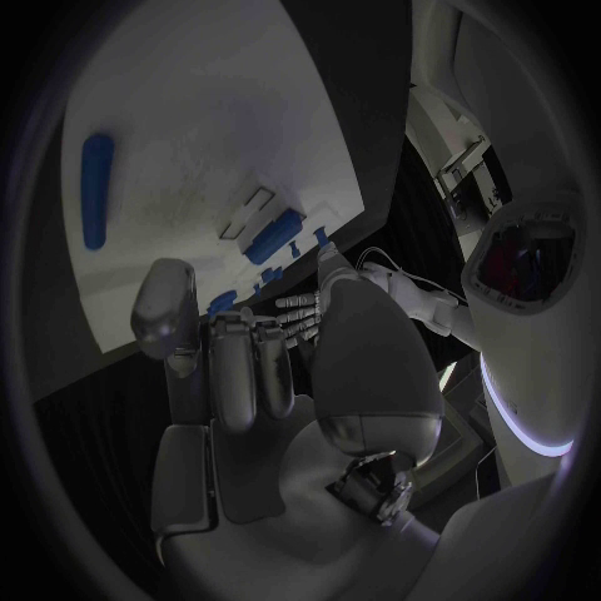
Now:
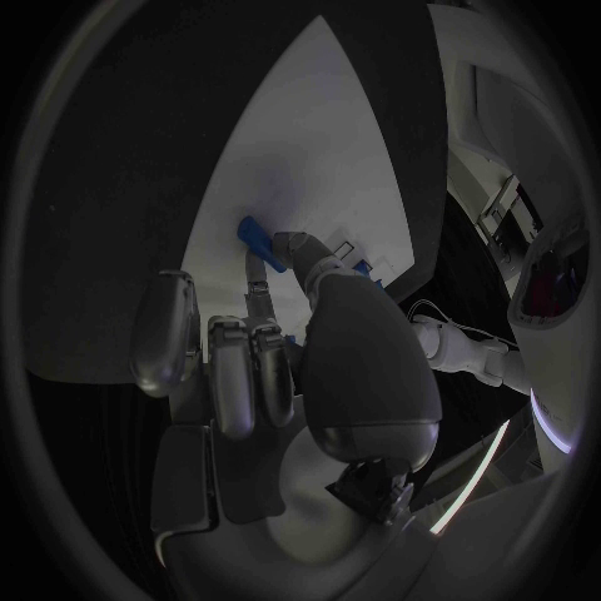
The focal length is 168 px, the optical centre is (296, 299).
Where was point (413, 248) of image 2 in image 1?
[363, 195]
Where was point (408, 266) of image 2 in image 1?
[357, 212]
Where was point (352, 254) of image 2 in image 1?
[275, 202]
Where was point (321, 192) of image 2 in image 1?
[212, 125]
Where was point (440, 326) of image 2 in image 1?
[389, 274]
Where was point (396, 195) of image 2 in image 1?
[336, 128]
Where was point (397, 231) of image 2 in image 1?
[340, 173]
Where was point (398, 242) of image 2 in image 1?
[343, 186]
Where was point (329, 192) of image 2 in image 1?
[227, 123]
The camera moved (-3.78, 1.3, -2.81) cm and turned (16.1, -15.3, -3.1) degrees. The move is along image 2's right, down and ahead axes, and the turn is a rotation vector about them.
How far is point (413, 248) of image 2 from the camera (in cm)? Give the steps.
In image 1: (363, 195)
Lens distortion: too large to triangulate
Estimated depth ≈ 26.3 cm
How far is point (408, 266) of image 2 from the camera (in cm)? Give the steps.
In image 1: (357, 212)
Lens distortion: too large to triangulate
Estimated depth ≈ 32.2 cm
